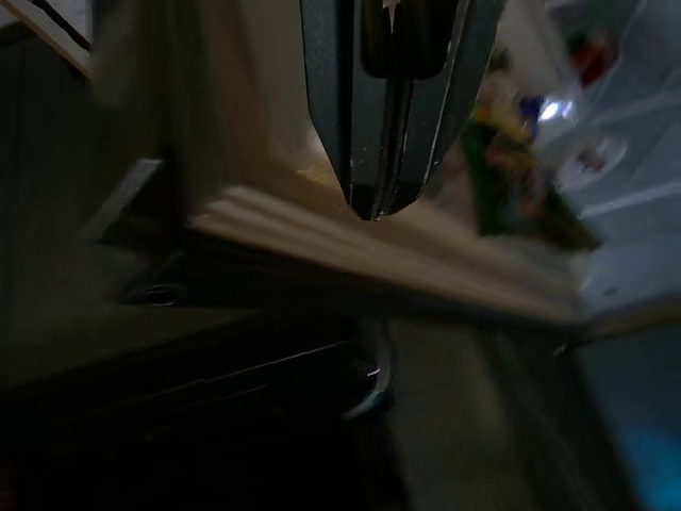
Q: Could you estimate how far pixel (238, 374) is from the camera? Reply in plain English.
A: From the lens, pixel (238, 374) is about 0.482 m away.
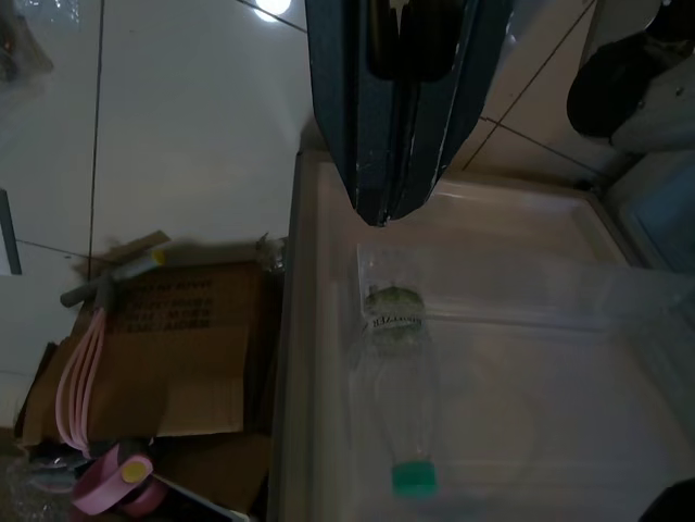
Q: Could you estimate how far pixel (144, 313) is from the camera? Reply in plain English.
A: From the lens, pixel (144, 313) is about 0.762 m away.
